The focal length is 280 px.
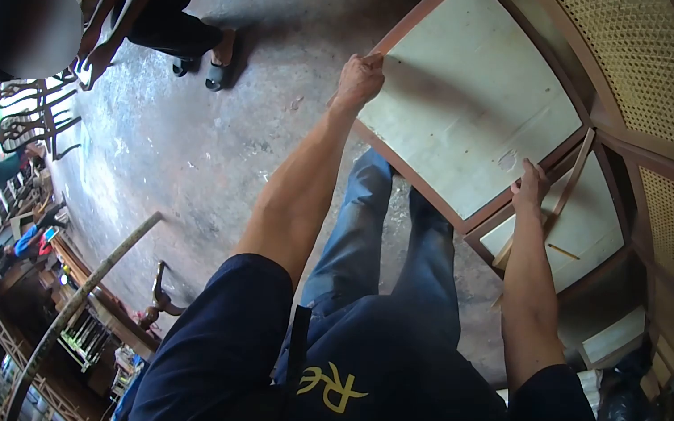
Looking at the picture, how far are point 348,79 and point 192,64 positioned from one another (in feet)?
3.378

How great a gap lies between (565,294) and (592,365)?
0.960 meters

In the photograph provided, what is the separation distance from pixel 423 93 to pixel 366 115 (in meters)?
0.129

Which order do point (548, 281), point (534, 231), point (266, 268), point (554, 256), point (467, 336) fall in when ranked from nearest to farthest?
1. point (266, 268)
2. point (548, 281)
3. point (534, 231)
4. point (554, 256)
5. point (467, 336)

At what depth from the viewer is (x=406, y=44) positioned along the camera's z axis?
461 mm

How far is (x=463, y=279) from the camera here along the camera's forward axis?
1271mm

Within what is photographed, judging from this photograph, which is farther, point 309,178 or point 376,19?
point 376,19

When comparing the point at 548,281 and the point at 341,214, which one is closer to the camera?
the point at 548,281

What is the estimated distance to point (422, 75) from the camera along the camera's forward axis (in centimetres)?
48.6

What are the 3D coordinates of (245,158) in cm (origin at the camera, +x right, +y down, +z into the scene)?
(-43.6, -24.6, 123.8)

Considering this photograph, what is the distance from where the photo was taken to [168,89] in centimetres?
115.2

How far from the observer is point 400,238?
4.096 ft

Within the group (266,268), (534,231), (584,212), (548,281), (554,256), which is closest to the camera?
(266,268)

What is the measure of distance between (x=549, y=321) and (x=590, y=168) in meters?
0.472

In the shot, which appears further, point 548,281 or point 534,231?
point 534,231

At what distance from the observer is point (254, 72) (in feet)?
3.310

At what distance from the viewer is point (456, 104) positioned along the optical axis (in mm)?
502

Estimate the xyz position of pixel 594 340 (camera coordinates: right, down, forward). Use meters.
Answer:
(1.239, 0.627, 0.764)

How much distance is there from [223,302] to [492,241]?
68.3cm

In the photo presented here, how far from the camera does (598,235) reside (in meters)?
0.537

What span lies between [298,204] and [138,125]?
1.656 m

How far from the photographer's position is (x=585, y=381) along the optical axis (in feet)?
2.737

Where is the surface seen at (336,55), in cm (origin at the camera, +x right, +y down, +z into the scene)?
(-0.9, -58.0, 91.1)
